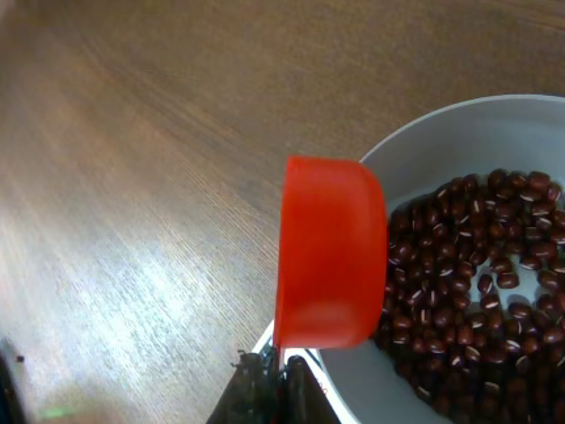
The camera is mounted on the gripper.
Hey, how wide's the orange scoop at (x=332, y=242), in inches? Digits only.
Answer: 1.1
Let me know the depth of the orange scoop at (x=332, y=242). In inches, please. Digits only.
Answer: 4.2
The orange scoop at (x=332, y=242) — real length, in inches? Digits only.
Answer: 2.0
